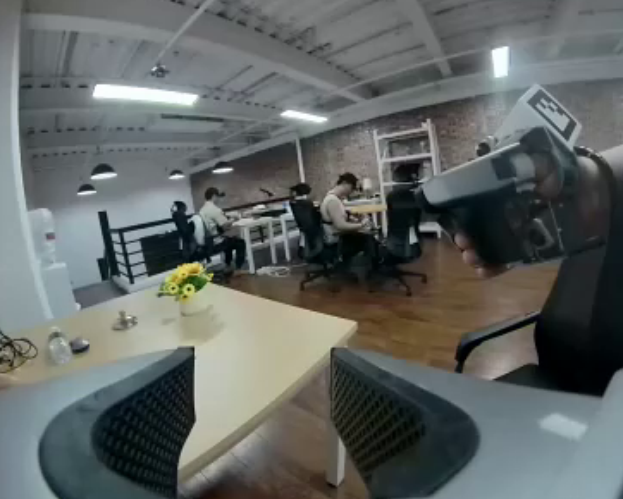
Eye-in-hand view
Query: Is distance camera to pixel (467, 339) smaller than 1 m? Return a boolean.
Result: true
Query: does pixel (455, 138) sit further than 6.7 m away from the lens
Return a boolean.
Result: false
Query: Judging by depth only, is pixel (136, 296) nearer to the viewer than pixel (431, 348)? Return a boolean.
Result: true
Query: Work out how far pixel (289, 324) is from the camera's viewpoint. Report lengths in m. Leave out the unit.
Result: 0.75
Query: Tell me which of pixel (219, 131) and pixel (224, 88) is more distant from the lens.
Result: pixel (219, 131)
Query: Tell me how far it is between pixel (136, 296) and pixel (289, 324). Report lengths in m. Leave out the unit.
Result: 0.78
